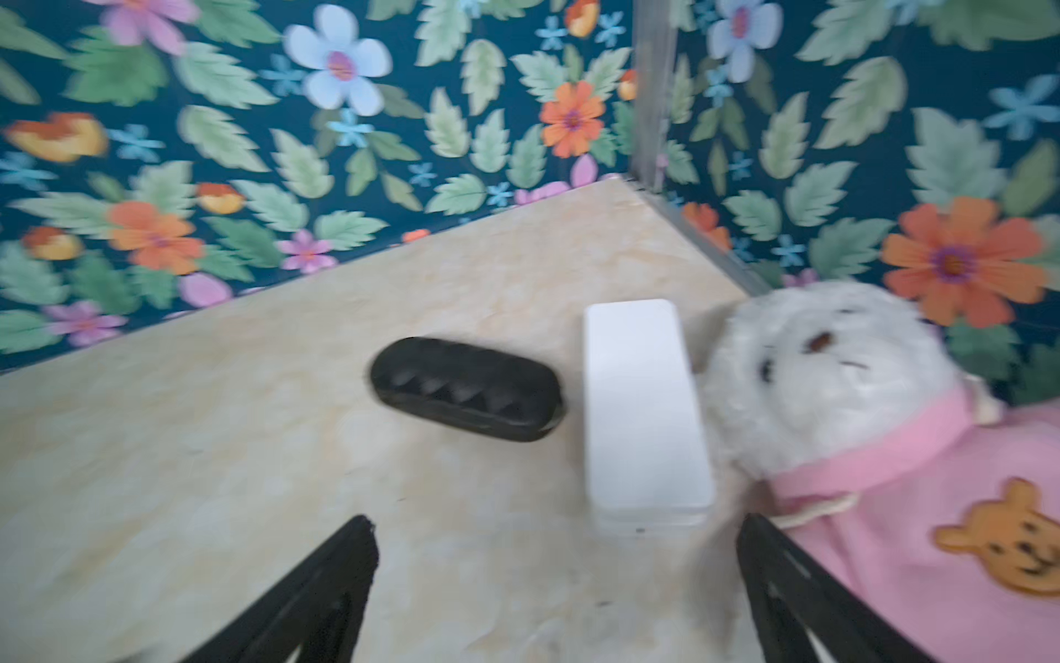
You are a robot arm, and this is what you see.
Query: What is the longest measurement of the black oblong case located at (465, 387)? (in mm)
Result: 158 mm
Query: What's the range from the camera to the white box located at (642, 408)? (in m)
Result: 0.225 m
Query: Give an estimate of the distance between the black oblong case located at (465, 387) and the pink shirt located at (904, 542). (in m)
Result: 0.243 m
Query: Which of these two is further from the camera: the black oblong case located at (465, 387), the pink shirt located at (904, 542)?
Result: The black oblong case
